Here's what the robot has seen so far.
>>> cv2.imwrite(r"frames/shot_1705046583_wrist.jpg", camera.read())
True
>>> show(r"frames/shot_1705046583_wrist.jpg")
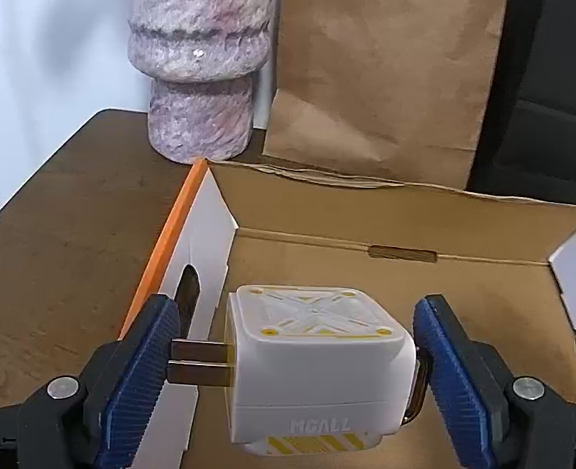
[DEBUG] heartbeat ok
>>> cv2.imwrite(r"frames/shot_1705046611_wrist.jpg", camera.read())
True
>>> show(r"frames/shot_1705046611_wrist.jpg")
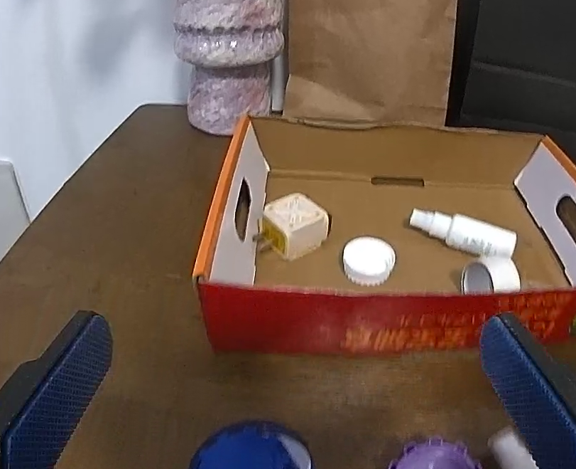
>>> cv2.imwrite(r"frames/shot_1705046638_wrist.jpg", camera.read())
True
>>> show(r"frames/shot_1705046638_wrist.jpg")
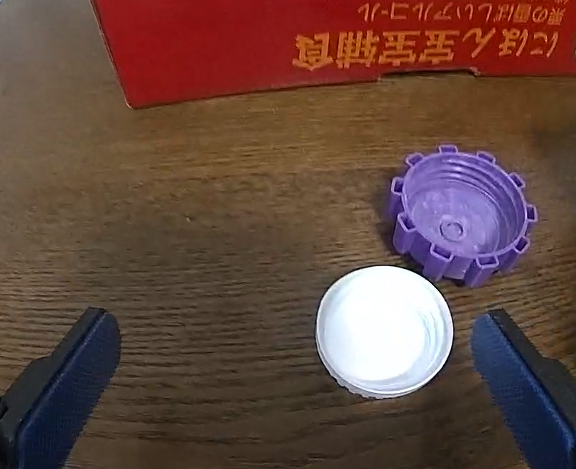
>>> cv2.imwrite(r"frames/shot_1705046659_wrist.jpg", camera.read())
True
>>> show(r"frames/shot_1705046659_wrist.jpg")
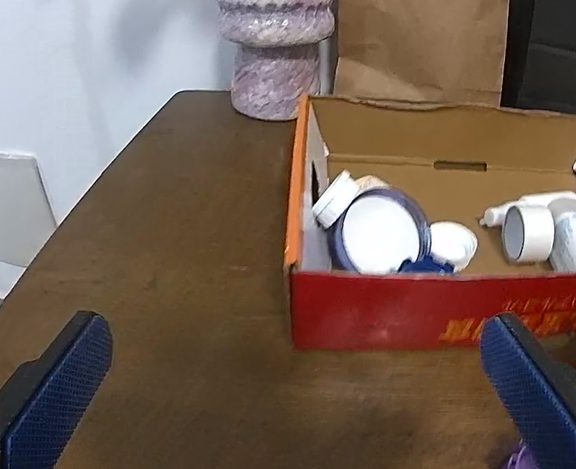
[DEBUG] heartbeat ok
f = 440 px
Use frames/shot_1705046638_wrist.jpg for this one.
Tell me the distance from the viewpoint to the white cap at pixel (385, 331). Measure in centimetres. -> 12.6
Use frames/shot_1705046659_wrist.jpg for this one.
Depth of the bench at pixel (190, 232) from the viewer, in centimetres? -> 34.2
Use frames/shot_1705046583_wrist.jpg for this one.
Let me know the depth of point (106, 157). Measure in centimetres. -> 41.4
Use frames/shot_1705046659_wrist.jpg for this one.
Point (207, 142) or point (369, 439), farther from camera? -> point (207, 142)
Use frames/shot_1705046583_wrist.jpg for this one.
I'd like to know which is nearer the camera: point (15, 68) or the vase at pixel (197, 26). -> vase at pixel (197, 26)
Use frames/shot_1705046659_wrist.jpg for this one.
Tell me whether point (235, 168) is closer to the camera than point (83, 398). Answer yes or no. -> no
